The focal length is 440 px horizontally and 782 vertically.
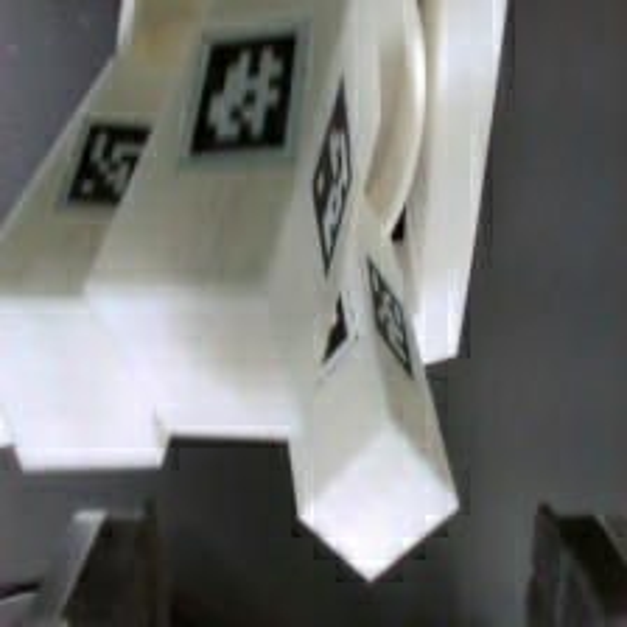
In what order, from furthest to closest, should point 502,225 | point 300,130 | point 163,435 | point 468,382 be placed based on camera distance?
1. point 468,382
2. point 502,225
3. point 163,435
4. point 300,130

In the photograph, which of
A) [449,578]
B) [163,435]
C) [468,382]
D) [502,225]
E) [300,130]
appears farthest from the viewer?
[449,578]

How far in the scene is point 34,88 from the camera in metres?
0.168

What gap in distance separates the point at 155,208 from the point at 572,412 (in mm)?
274

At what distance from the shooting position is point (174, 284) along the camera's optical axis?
0.078m

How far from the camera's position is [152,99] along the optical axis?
126mm

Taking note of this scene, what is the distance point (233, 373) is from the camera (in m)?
0.088

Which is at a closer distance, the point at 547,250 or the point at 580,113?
the point at 580,113

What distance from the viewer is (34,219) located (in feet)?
0.330

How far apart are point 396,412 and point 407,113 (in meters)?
0.065

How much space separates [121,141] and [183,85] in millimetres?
30

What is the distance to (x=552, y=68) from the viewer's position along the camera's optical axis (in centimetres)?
18.3

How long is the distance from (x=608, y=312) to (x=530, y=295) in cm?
4.9

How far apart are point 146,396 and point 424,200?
0.357 feet

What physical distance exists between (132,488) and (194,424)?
0.636 feet

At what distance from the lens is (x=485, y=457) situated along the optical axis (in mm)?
289

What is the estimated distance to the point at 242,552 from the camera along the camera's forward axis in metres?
0.310

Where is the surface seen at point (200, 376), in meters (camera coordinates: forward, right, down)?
(0.091, -0.024, 0.008)

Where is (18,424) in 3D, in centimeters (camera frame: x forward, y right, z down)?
(10.5, -7.1, 1.5)

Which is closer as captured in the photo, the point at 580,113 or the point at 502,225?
the point at 580,113

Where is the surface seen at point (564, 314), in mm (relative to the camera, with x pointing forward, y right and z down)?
(241, 134, 2)

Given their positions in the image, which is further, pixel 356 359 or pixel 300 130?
pixel 356 359

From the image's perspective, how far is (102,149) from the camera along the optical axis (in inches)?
4.47
